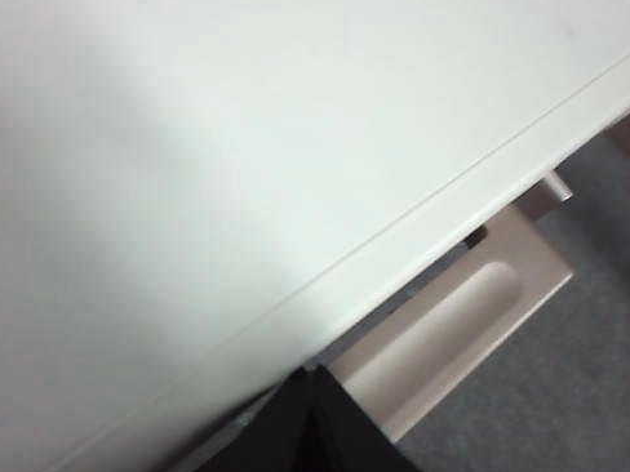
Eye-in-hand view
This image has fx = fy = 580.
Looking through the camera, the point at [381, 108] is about 13.1 centimetres away.
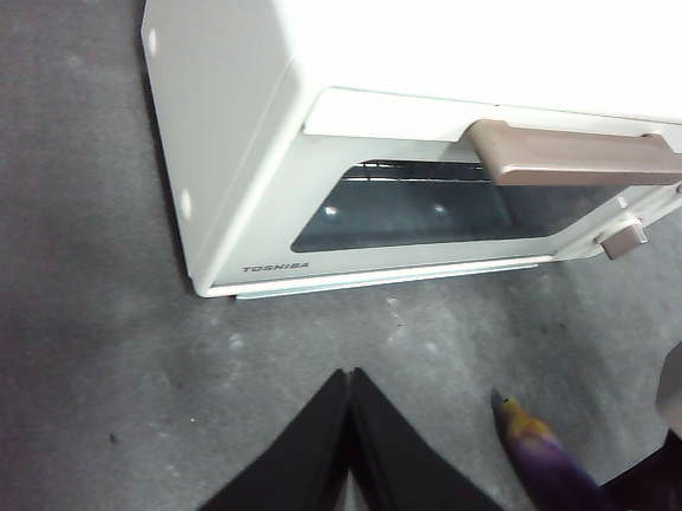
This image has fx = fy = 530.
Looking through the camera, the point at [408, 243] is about 34.0 centimetres away.
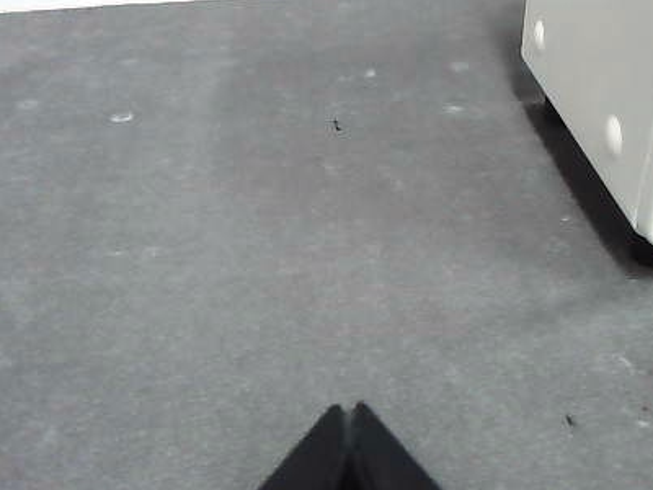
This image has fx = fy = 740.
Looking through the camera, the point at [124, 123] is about 49.1 centimetres away.
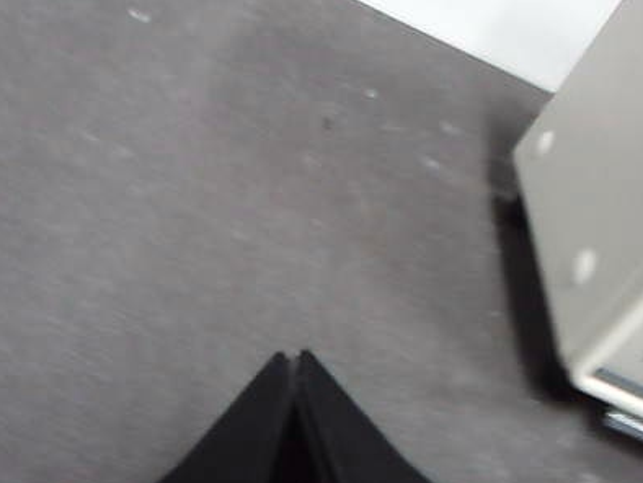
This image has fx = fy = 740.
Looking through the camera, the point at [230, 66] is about 48.2 centimetres away.
